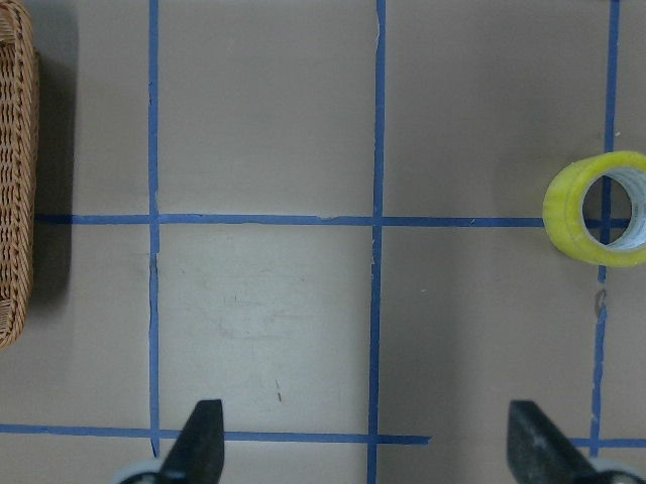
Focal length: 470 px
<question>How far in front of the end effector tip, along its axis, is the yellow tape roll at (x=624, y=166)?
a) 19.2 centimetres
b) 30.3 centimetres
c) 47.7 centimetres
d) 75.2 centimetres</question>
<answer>b</answer>
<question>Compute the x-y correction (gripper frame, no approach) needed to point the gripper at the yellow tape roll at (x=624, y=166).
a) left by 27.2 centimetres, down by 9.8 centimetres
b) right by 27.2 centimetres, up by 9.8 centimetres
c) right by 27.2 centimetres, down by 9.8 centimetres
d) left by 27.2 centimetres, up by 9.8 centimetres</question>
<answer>b</answer>
